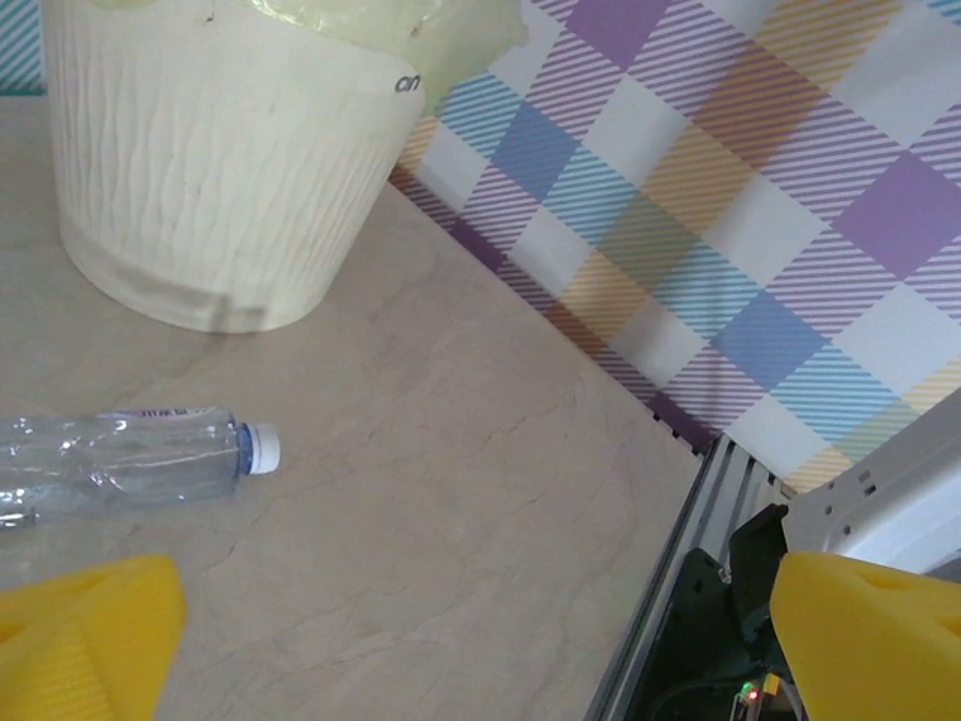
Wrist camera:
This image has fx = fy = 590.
<question>Would the test x < width / 2 evaluate to true for the bottle seen at (122,458)?
A. no
B. yes</question>
<answer>B</answer>
<question>Which way should the white cap seen at (265,454) slide to reach the farther side edge of the photo, right or left?
A. right
B. left</question>
<answer>A</answer>
